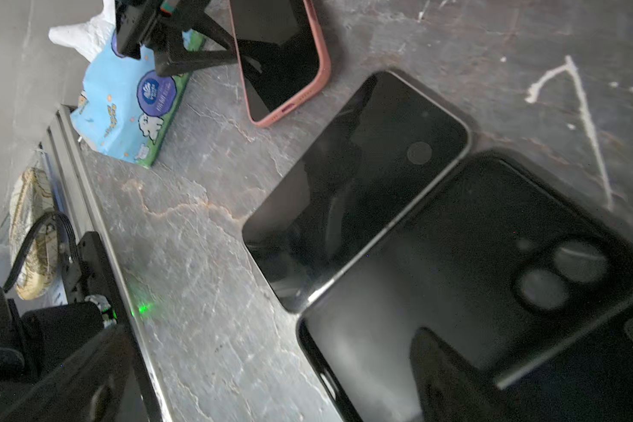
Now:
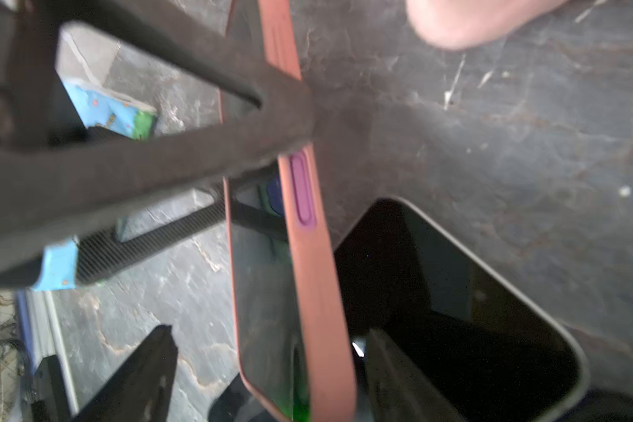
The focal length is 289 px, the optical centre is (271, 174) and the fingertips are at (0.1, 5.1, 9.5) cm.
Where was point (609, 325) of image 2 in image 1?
[487, 126]
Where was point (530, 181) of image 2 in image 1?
[459, 59]
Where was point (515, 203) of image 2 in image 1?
[450, 72]
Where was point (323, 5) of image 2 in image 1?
out of view
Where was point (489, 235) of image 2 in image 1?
[434, 90]
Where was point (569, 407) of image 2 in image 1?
[461, 156]
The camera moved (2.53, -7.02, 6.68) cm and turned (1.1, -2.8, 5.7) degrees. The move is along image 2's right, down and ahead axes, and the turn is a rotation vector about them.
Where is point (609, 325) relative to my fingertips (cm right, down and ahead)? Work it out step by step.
Same point in image 1: (487, 126)
Lens distortion: small
Corrected for the turn = (487, 126) rotated by (-1.1, 2.8, -5.7) degrees = (503, 107)
Shift in y = 107 - 325 = -218 px
Pixels from centre = 107 - 174 = -67 px
Depth = (focal length × move down - pixels from centre × move ahead) / shift = (289 × (-7.02) - (-67) × 6.68) / (-218) = (-2028.78 - (-447.56)) / (-218) = -1581.22 / (-218) = 7.3 cm
Right of the camera ≈ 8.6 cm
Down from the camera ≈ 3.5 cm
Offset = (right, down, depth) - fingertips = (8.6, 3.5, 7.3) - (0.1, 5.1, 9.5) = (8.5, -1.6, -2.2) cm
Between the fingers? no
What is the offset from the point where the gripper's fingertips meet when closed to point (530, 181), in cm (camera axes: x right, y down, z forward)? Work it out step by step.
Same point in image 1: (459, 59)
Lens distortion: small
Corrected for the turn = (459, 59) rotated by (-1.1, 2.8, -5.7) degrees = (465, 43)
Shift in y = 43 - 181 = -138 px
Pixels from centre = 43 - 174 = -131 px
Depth = (focal length × move down - pixels from centre × move ahead) / shift = (289 × (-7.02) - (-131) × 6.68) / (-138) = (-2028.78 - (-875.08)) / (-138) = -1153.7 / (-138) = 8.4 cm
Right of the camera = (x - centre x) × depth / focal length = (530 - 271) × 8.4 / 289 = 7.5 cm
Down from the camera = (y - centre y) × depth / focal length = (181 - 174) × 8.4 / 289 = 0.2 cm
Offset = (right, down, depth) - fingertips = (7.5, 0.2, 8.4) - (0.1, 5.1, 9.5) = (7.4, -4.9, -1.1) cm
Between the fingers? no
